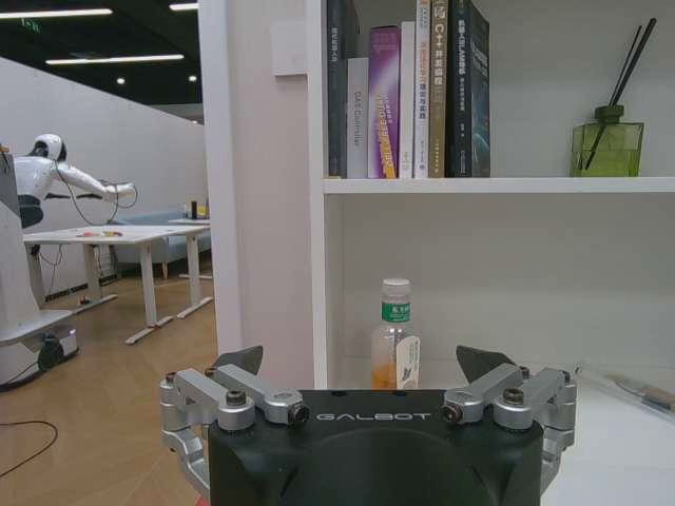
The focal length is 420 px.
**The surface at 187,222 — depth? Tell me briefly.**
Estimated at 4.69 m.

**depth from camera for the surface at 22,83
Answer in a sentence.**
That's 3.74 m.

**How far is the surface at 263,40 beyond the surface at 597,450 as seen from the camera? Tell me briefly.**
About 0.22 m further away.

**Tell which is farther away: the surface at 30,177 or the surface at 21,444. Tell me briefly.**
Farther: the surface at 30,177

